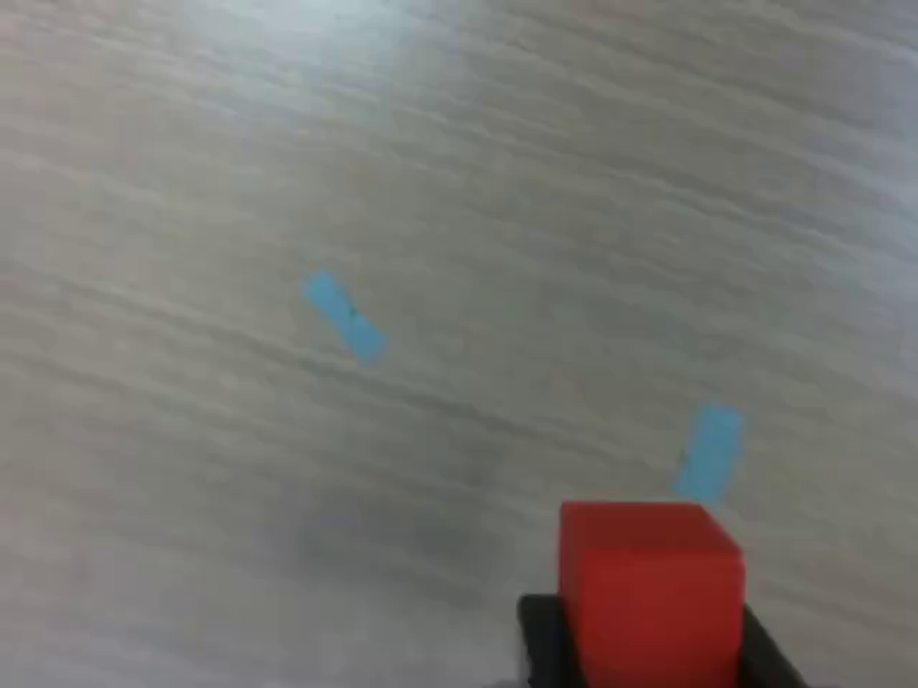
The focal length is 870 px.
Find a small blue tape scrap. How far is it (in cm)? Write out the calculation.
Pixel: (326, 294)
Edge pixels: (311, 276), (377, 356)
Span in pixels = sqrt((377 - 311)^2 + (356 - 276)^2) = 104 px
Physical span: about 2.4 cm
Distance = focal length * physical span / span in pixels = 870 * 2.4 / 104 = 20.1 cm
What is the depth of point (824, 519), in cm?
21.1
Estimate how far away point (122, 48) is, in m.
0.195
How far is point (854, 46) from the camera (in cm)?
18.8
